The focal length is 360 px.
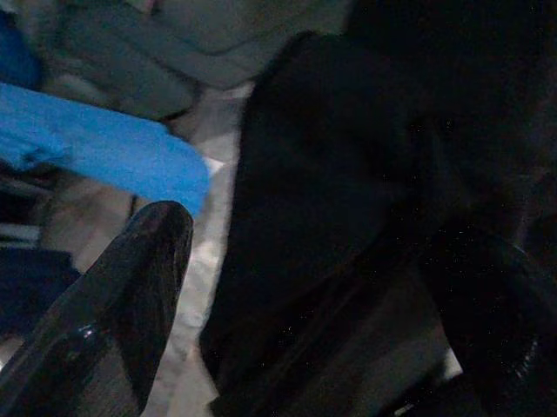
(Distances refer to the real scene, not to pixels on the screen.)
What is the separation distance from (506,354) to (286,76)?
75mm

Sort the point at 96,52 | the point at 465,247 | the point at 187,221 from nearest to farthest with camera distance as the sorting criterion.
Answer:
the point at 465,247 < the point at 187,221 < the point at 96,52

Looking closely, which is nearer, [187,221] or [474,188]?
[474,188]

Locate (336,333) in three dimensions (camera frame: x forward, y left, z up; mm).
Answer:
(88, -14, -31)

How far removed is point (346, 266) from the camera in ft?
0.264

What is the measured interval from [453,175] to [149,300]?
0.070 meters

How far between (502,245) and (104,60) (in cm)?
115.3

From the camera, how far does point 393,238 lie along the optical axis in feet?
0.291

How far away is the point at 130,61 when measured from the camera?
3.289ft

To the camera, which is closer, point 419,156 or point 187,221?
point 419,156

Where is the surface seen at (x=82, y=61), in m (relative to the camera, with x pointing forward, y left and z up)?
(0.982, 0.558, 0.414)

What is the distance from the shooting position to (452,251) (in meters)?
0.081

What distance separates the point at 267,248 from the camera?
85mm

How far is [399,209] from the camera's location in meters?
0.084

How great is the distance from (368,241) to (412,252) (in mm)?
16

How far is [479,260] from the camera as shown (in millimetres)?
73

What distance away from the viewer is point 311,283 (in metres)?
0.080

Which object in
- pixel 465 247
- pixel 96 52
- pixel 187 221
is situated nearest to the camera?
pixel 465 247

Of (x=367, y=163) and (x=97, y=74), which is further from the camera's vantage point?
(x=97, y=74)

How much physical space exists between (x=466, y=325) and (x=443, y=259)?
0.015 m

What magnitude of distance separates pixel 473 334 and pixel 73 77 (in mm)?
1197

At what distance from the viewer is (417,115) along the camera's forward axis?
0.079 metres

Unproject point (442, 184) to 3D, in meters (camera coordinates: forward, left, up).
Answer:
(0.077, -0.035, 0.005)
